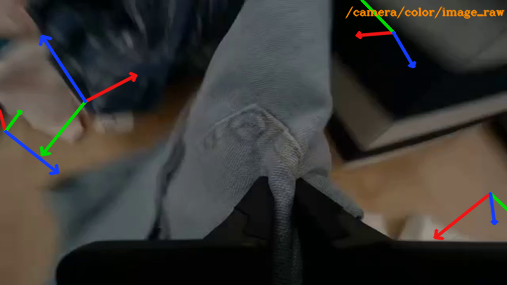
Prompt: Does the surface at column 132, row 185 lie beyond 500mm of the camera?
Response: no

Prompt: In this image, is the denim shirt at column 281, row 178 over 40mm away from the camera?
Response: yes

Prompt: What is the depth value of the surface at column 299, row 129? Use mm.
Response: 100mm

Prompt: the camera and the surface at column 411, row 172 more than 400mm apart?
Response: no

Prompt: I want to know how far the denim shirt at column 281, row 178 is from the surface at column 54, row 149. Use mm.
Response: 370mm

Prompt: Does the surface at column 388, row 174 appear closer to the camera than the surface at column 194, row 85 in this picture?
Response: yes

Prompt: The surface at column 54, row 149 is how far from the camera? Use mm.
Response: 336mm

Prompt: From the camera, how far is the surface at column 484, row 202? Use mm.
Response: 314mm

